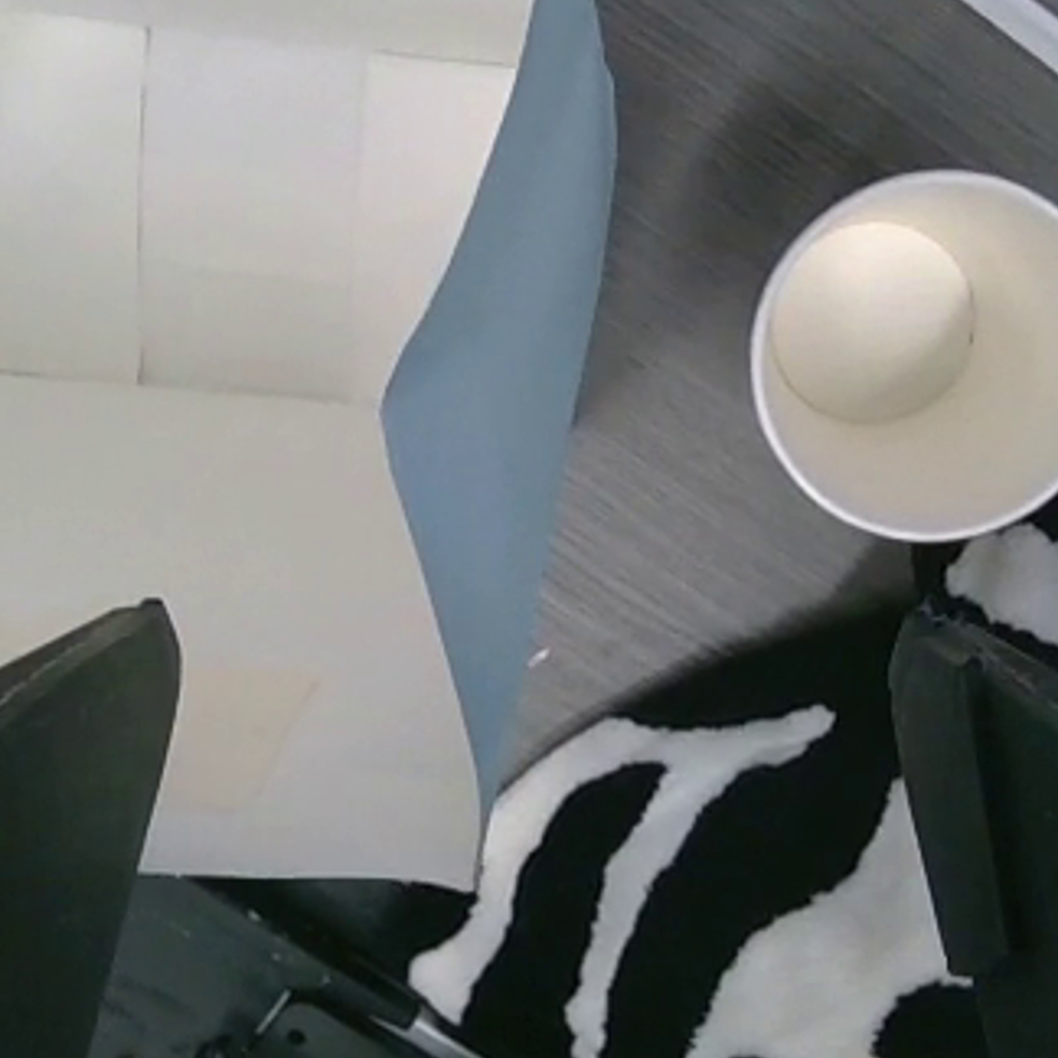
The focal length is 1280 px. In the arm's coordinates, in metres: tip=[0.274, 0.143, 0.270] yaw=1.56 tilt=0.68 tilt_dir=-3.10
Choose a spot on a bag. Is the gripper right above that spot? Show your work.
Bag: at (21, 259)
Going straight down, the gripper lands at: (585, 386)
Offset right in the image ≈ -0.171 m
Offset up in the image ≈ 0.037 m
Image right, in the arm's axes = (cos(yaw), sin(yaw)) = (cos(1.56), sin(1.56)) = (0.011, 1.000)
Image up, in the arm's axes = (-sin(yaw), cos(yaw)) = (-1.000, 0.011)
Move = offset right · image right + offset up · image up = -0.171 · (0.011, 1.000) + 0.037 · (-1.000, 0.011) = (-0.039, -0.171) m
Goal = tip + move = (0.274, 0.143) + (-0.039, -0.171) = (0.235, -0.028) m
Length of the move = √((-0.039)² + (-0.171)²) = 0.175 m
Lined up (within 0.02 m)? 0.175 ≥ 0.02, so no
